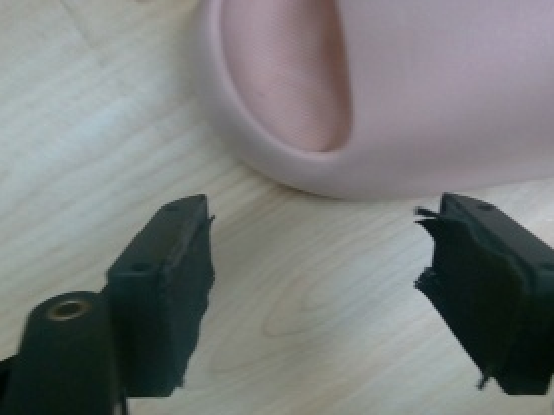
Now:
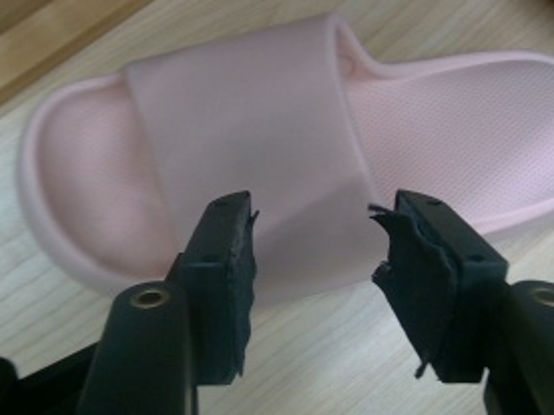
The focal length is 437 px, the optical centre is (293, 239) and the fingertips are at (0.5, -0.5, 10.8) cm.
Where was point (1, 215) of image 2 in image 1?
[152, 93]
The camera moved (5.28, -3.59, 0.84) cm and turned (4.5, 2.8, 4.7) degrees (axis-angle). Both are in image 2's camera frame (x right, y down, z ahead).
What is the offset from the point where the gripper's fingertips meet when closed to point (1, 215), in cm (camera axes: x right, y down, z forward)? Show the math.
Match in image 1: (152, 93)
Lens distortion: small
With the camera's turn undone = (152, 93) rotated by (-4.5, -2.8, -4.7) degrees = (121, 141)
Disparity in x = 121 - 1 = 120 px
Pixels from centre = 121 - 293 = -172 px
Depth = (focal length * move right - pixels from centre * move ahead) / disparity = (437 * 5.28 - (-172) * 0.84) / 120 = (2307.36 - (-144.48)) / 120 = 2451.84 / 120 = 20.4 cm
Right of the camera ≈ -13.8 cm
Down from the camera ≈ -1.1 cm
Offset = (right, down, depth) - fingertips = (-13.8, -1.1, 20.4) - (0.5, -0.5, 10.8) = (-14.3, -0.6, 9.6) cm
Between the fingers? no
